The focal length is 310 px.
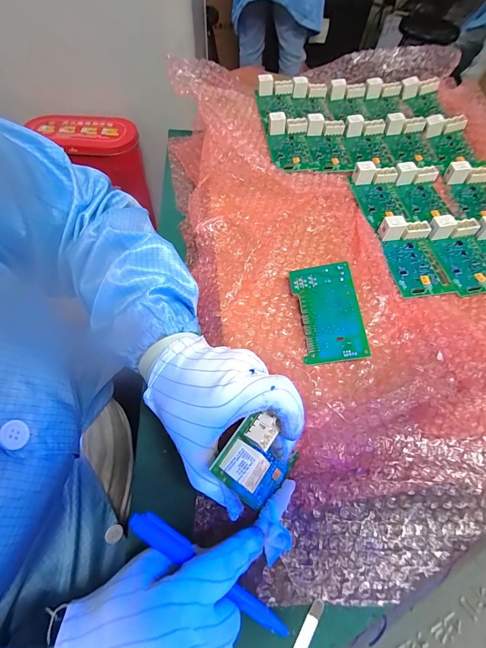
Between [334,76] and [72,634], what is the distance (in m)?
0.711

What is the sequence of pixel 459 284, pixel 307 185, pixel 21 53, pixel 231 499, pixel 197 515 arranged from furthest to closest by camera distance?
pixel 21 53, pixel 307 185, pixel 459 284, pixel 197 515, pixel 231 499

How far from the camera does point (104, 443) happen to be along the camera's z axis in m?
0.391

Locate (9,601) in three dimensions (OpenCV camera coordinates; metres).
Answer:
(-0.209, 0.249, 0.279)

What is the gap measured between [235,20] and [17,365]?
209.9 cm

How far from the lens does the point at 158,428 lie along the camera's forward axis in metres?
0.288

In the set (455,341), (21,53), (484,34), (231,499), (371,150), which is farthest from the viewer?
(484,34)

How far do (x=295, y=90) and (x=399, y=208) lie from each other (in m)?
0.273

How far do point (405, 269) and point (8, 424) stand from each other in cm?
38.6

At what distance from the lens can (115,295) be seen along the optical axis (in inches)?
10.90

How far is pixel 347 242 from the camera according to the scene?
1.140 feet

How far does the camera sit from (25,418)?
0.222m

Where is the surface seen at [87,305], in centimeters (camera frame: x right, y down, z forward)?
(-14.5, -1.7, 28.9)

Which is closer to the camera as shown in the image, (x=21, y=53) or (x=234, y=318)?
(x=234, y=318)

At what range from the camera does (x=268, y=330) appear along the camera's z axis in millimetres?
300

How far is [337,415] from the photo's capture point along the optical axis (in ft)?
0.832

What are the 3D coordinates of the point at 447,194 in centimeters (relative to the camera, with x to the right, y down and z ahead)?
(26.9, -17.1, 40.9)

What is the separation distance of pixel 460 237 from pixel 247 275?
264 millimetres

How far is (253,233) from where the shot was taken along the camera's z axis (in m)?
0.322

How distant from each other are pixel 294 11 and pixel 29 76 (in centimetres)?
122.0

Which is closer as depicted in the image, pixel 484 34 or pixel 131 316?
pixel 131 316

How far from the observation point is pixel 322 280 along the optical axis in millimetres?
312

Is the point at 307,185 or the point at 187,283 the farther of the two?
the point at 307,185
